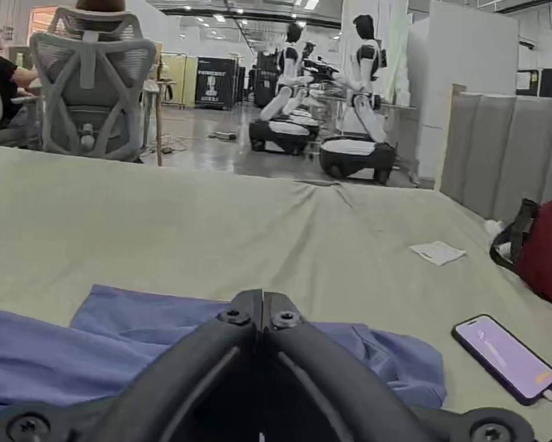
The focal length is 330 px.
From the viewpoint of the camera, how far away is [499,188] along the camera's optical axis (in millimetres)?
756

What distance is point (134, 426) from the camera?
0.056 m

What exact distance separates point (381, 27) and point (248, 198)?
221.23 inches

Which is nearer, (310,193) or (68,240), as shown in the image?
(68,240)

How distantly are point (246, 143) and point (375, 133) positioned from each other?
1.762 metres

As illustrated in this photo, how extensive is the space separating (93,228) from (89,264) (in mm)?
135

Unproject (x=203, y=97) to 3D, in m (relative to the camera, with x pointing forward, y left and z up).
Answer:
(6.756, 1.591, 2.615)

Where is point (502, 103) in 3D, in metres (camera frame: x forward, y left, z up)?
(0.723, -0.611, 0.280)

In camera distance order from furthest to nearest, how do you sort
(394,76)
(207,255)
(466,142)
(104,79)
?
(394,76) > (104,79) > (466,142) > (207,255)

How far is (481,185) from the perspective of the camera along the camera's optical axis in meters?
0.840

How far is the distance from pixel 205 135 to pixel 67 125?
11.068 ft

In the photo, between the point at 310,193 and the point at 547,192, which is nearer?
the point at 547,192

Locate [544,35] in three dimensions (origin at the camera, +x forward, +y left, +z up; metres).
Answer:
(4.757, -5.740, 3.470)

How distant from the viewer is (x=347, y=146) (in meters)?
2.941

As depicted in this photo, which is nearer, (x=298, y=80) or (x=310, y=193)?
(x=310, y=193)

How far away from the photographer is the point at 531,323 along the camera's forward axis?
0.413 m

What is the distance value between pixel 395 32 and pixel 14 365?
13.966 ft

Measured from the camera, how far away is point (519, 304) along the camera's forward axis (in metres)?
0.461

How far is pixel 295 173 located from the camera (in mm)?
3071

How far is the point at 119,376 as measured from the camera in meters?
0.296

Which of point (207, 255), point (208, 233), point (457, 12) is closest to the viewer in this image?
point (207, 255)

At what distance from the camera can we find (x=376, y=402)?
64 mm

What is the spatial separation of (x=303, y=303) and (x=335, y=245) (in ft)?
0.694
